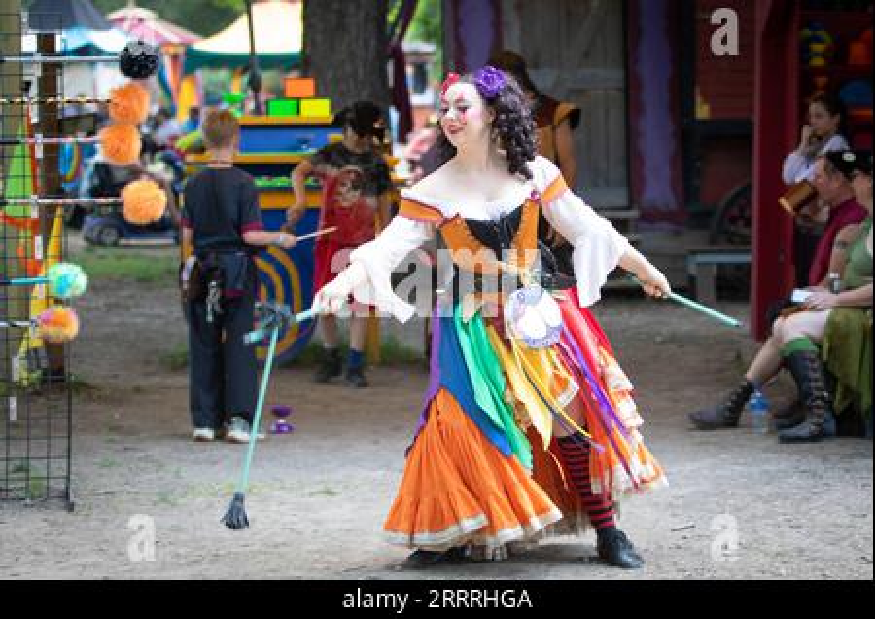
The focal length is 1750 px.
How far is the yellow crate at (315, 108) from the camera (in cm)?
1104.7
